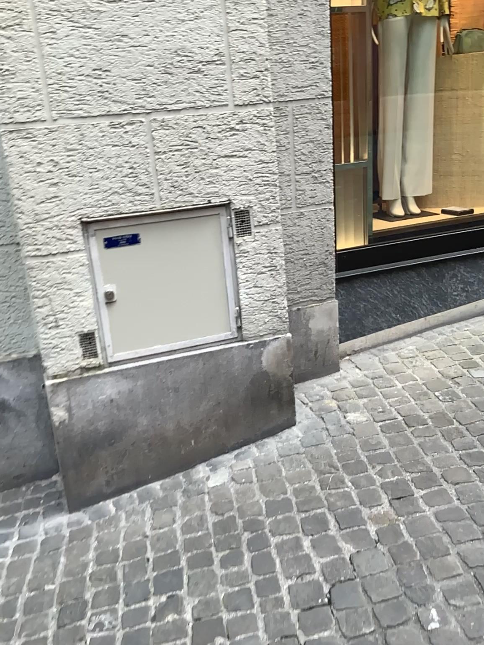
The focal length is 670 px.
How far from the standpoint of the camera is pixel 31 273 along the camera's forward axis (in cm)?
232

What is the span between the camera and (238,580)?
2038 millimetres

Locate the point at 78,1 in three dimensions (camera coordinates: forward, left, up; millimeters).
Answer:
(2156, 529, 1041)

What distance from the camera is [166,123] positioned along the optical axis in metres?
2.34

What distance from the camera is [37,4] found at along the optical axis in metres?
2.13

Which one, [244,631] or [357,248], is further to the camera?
[357,248]

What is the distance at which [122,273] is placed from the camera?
2.43 meters

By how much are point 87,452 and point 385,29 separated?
2600 mm

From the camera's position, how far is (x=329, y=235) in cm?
302

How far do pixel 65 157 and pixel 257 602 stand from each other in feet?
5.06

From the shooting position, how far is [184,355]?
2562 millimetres

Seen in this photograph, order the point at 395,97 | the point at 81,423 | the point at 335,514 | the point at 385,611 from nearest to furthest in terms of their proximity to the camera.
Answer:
the point at 385,611
the point at 335,514
the point at 81,423
the point at 395,97

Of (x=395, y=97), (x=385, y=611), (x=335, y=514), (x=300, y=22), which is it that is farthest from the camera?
(x=395, y=97)

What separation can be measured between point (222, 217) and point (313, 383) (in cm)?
98

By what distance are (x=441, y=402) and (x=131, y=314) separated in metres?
1.33

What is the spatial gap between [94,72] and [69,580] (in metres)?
1.68

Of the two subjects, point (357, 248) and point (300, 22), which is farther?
point (357, 248)

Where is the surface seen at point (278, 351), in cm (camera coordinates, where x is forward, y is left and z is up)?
(269, -15, -12)

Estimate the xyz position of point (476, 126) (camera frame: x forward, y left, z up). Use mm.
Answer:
(3872, -1359, 1137)

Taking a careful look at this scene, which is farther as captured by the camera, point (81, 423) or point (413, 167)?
point (413, 167)

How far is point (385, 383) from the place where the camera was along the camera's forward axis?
119 inches

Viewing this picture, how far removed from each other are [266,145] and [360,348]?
122cm

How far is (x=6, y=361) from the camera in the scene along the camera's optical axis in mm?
2658
